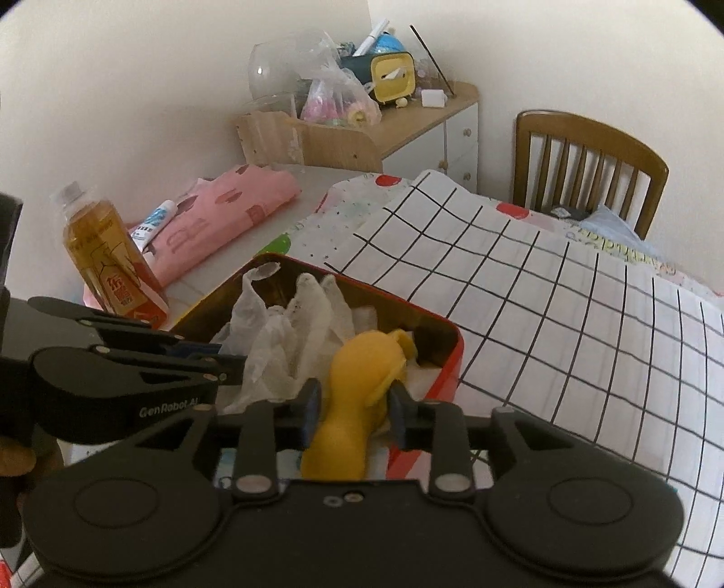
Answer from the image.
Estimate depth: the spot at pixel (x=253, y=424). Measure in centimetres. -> 7.9cm
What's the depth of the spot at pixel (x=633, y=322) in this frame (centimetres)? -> 24.2cm
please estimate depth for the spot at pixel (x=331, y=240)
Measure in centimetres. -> 39.0cm
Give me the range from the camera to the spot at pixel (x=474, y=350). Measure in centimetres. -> 25.7cm
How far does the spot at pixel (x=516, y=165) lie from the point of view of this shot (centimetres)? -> 86.6cm
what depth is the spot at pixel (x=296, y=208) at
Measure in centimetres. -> 45.9cm
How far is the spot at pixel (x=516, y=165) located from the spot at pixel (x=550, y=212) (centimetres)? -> 18.8cm
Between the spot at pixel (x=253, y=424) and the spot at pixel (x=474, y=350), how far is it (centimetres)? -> 21.5cm
